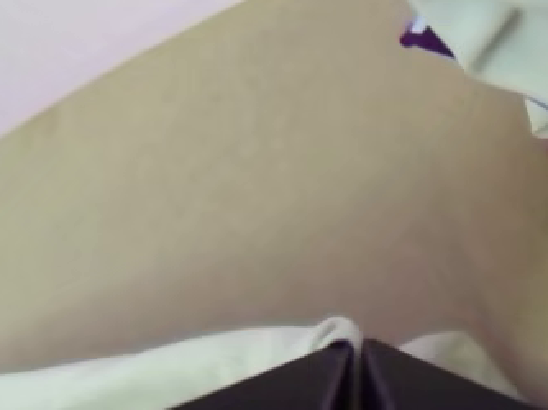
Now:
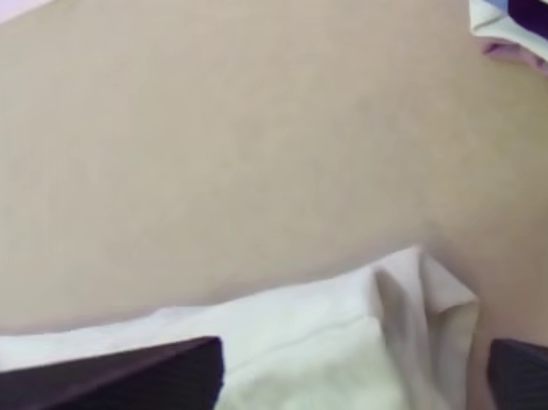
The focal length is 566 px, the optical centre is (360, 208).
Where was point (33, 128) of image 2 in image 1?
[50, 281]
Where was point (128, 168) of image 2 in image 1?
[169, 327]
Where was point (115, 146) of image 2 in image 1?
[147, 303]
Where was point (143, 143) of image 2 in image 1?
[177, 298]
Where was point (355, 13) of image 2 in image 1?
[381, 112]
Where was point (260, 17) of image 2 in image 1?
[269, 127]
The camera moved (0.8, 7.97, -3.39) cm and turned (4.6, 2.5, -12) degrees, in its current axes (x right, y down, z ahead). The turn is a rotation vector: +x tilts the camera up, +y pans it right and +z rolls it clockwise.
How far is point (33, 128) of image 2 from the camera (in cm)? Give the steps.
Same point in image 1: (50, 281)
Lens distortion: too large to triangulate
Depth ≈ 32.7 cm
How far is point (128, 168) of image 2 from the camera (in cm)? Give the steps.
Same point in image 1: (169, 327)
Lens distortion: too large to triangulate
Depth ≈ 29.0 cm
